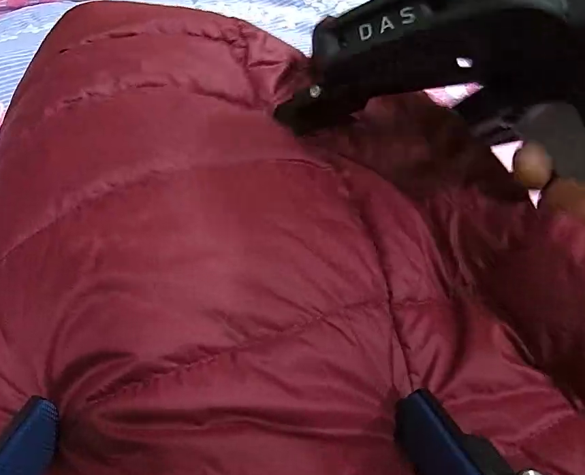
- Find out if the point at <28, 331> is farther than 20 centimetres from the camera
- no
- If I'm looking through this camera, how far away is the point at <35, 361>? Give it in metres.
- ~0.095 metres
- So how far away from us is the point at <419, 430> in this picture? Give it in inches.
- ~3.7 inches
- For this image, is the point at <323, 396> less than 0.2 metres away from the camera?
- yes
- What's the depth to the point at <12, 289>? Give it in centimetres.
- ~10.4 centimetres
